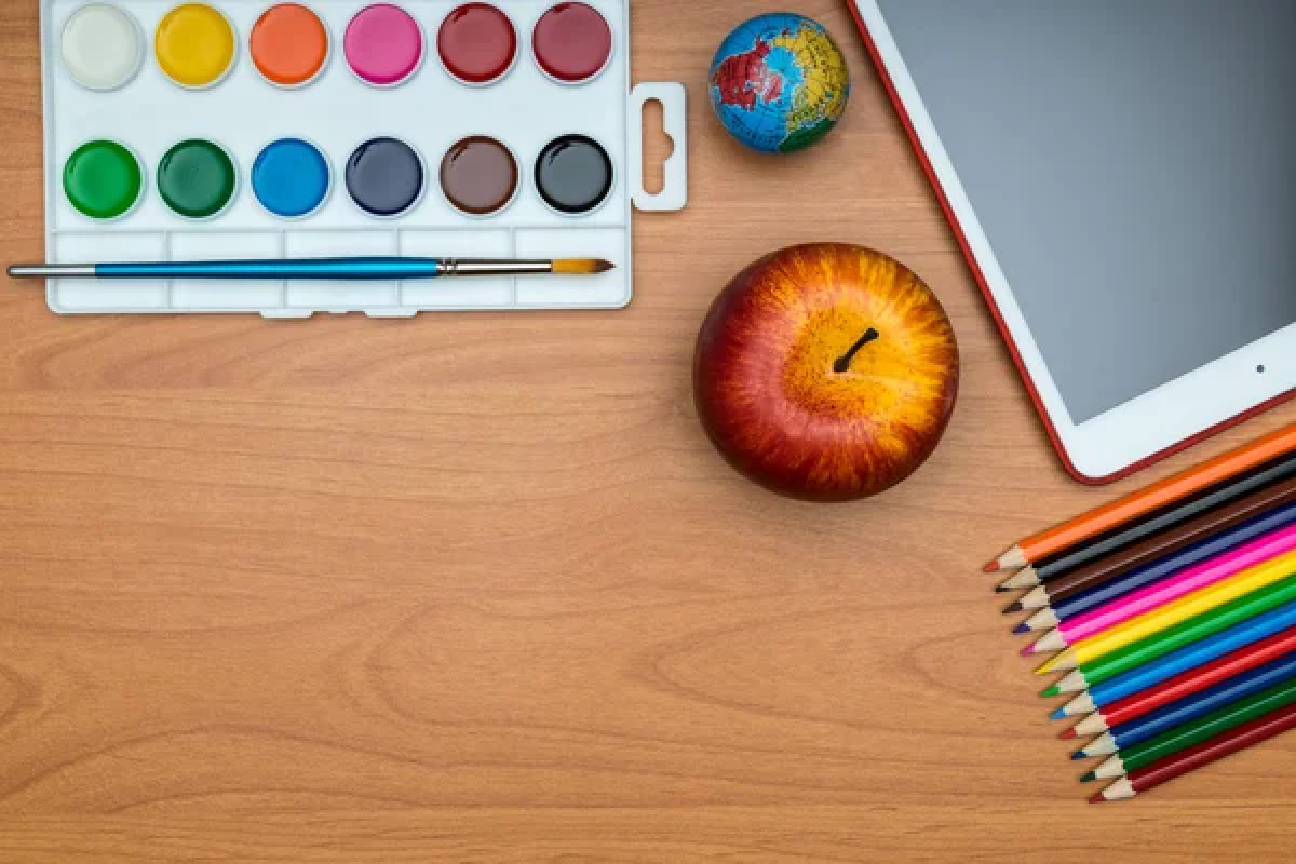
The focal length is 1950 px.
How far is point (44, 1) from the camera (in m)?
0.562
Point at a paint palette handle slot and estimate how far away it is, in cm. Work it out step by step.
Pixel: (677, 158)
Opposite edges: (659, 85), (662, 212)
Span in the image = √((662 − 659)² + (212 − 85)²) = 127 px
Physical span ≈ 3.7 cm
Distance from the camera = focal length × physical span / span in the image = 1950 × 3.7 / 127 = 56.8 cm
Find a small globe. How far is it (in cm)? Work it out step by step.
Pixel: (780, 83)
Opposite edges: (716, 113), (841, 52)
Span in the image = √((841 − 716)² + (113 − 52)²) = 139 px
Physical span ≈ 3.8 cm
Distance from the camera = focal length × physical span / span in the image = 1950 × 3.8 / 139 = 53.3 cm
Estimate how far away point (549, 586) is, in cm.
57.0
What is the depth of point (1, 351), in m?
0.570
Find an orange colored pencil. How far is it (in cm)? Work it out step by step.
Pixel: (1148, 500)
Opposite edges: (986, 571), (1294, 437)
Span in the image = √((1294 − 986)² + (571 − 437)²) = 336 px
Physical span ≈ 9.7 cm
Distance from the camera = focal length × physical span / span in the image = 1950 × 9.7 / 336 = 56.3 cm
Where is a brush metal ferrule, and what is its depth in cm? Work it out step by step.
Pixel: (491, 268)
Opposite edges: (441, 268), (551, 268)
Span in the image = 551 − 441 = 110 px
Physical span ≈ 3.1 cm
Distance from the camera = focal length × physical span / span in the image = 1950 × 3.1 / 110 = 55.0 cm
